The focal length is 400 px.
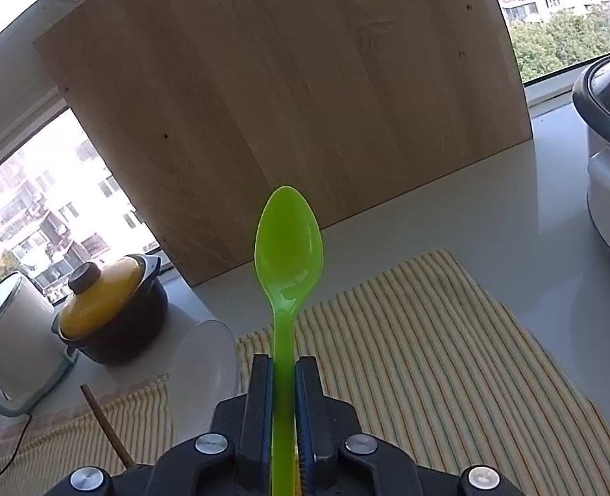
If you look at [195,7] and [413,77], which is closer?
[195,7]

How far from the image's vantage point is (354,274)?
0.444 meters

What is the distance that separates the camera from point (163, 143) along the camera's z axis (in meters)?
0.454

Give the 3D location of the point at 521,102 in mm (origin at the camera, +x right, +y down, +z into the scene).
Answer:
(307, -205, 477)

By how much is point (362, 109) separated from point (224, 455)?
1.489ft

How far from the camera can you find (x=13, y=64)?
0.387 meters

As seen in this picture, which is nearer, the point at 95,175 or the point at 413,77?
the point at 413,77

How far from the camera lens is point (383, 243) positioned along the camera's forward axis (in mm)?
466

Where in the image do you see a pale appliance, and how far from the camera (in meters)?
(14, 342), 0.452 meters

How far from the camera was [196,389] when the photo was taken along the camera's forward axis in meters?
0.140

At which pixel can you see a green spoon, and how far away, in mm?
(288, 245), 133 mm

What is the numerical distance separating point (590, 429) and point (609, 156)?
19.2 cm

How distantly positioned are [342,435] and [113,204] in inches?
24.07

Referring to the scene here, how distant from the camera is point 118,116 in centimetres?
42.8

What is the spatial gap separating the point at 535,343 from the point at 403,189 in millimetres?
294

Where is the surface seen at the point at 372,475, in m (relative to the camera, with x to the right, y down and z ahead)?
(0.014, 0.045, 0.069)

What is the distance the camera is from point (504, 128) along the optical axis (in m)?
0.493

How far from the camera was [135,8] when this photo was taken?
0.368 meters

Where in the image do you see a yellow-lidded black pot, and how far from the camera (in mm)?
[115, 310], 445 mm

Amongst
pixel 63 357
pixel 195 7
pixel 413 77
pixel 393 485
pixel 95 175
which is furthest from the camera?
pixel 95 175
